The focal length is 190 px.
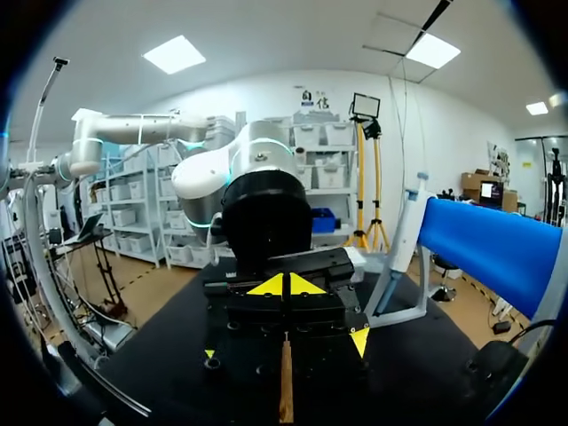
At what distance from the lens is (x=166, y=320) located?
310 millimetres

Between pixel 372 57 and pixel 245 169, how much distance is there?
2.582 metres

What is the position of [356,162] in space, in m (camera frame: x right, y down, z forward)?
(0.812, -0.528, 2.080)

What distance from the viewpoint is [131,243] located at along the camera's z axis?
216.4 cm

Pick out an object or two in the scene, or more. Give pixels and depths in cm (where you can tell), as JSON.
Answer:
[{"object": "blue stand", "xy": [484, 245]}, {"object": "white pipette", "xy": [406, 230], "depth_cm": 22.2}]

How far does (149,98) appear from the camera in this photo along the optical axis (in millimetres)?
2124

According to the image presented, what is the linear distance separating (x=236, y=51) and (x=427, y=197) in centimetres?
240.7

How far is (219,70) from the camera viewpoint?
6.335 ft

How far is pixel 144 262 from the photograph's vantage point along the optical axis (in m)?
2.171

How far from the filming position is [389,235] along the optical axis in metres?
2.305

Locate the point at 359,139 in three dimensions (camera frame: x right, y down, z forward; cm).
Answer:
(67.2, -63.0, 157.9)

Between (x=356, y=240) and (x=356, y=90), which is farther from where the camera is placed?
(x=356, y=90)

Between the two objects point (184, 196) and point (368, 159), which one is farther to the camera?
point (368, 159)

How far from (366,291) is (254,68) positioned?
2.730 m

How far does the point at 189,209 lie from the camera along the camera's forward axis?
277 millimetres

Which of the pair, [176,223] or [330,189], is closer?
[330,189]

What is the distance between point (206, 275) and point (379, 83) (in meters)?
2.969

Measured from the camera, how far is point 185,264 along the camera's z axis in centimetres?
201.7
